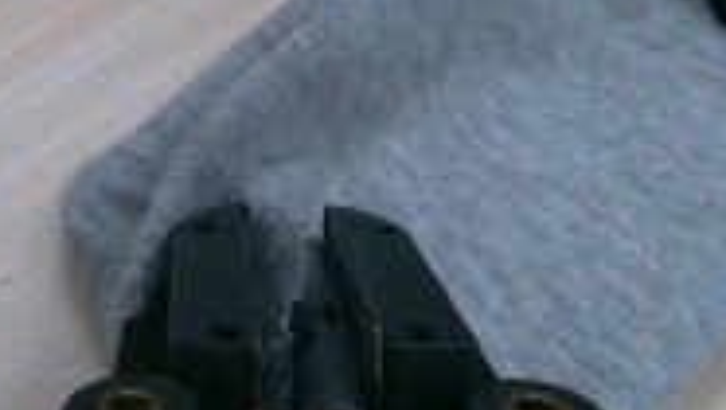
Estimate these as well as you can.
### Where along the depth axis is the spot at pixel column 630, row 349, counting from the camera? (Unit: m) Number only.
0.107

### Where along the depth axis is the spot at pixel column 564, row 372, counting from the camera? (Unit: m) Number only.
0.103

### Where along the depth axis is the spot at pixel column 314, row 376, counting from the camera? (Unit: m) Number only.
0.083

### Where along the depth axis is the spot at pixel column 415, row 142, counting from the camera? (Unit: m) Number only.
0.120

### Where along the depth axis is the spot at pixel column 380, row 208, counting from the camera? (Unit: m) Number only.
0.111

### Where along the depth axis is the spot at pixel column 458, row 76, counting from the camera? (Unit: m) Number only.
0.128

